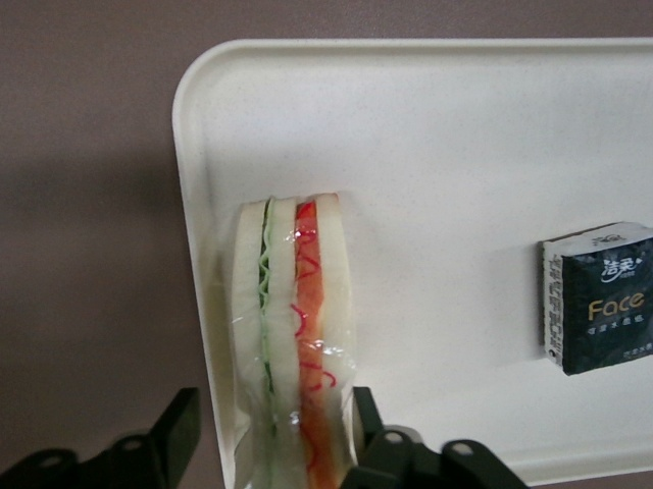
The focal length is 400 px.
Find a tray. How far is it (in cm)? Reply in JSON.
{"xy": [449, 133], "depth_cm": 19.7}
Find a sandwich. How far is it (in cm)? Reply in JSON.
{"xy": [291, 337], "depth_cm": 14.5}
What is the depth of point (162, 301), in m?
0.207
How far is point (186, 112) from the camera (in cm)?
17.8
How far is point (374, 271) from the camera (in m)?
0.214
